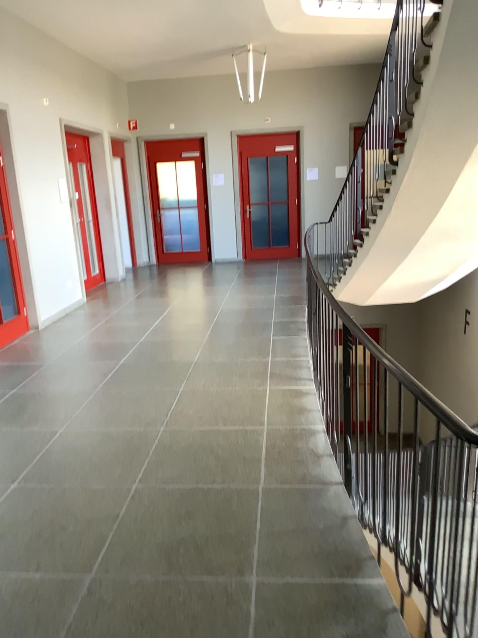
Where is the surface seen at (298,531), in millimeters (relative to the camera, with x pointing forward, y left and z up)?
(2424, -279, -1005)

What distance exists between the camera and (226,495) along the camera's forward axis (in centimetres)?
271

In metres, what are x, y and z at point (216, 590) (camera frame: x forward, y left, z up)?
(2.10, 0.08, -1.11)

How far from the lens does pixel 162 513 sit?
259 centimetres

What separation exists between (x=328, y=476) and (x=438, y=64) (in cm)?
247

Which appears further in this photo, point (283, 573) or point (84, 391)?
point (84, 391)

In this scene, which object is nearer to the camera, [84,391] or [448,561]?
[448,561]

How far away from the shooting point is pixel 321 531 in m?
2.42

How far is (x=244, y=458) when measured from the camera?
3086 millimetres

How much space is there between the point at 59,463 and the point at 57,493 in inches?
12.6

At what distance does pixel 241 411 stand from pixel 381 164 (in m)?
2.44

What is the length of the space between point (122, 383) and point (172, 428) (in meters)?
0.96

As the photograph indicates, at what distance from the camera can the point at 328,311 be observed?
340 centimetres

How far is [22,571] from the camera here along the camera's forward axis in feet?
7.39

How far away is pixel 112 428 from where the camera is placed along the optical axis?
3516 mm

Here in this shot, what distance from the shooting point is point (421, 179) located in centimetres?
418

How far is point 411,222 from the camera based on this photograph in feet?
15.7

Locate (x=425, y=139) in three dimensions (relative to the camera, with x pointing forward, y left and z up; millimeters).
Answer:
(3729, -1327, 1217)

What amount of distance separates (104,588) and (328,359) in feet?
5.92

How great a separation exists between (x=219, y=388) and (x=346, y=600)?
226 centimetres
